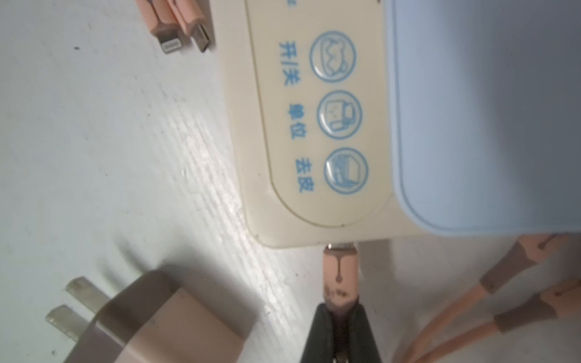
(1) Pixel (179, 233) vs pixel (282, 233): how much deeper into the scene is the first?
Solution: 1 inch
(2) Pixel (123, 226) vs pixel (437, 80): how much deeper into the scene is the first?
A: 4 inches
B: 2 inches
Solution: B
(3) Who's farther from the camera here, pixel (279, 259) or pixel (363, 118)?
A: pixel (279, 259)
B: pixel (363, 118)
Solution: A
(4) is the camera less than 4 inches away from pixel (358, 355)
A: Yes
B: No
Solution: A
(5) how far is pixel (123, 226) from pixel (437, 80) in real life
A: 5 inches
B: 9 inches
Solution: A
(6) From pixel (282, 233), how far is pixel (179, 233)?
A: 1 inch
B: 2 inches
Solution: B
